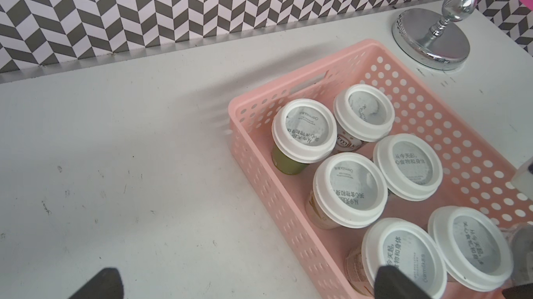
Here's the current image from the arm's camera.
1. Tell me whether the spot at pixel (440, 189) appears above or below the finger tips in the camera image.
above
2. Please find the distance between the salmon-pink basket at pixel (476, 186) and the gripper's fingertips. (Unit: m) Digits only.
0.377
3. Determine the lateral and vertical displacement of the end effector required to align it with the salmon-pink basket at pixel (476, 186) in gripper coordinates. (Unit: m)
right: 0.298, down: 0.124
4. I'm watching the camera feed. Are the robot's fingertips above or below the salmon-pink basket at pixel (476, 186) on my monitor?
below
